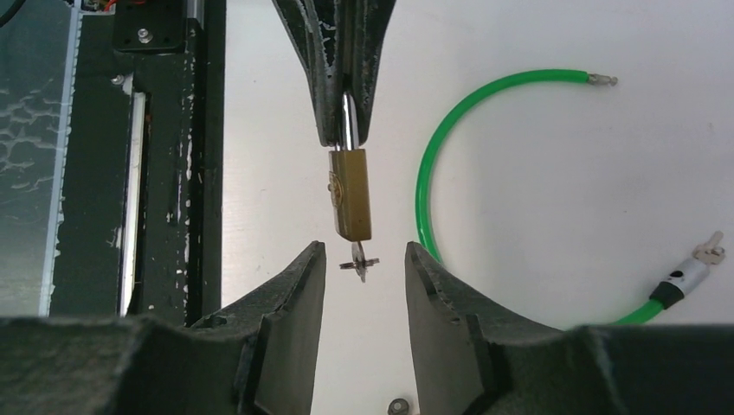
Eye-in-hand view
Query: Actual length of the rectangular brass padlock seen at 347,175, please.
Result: 31 mm
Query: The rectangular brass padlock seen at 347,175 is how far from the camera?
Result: 126 mm
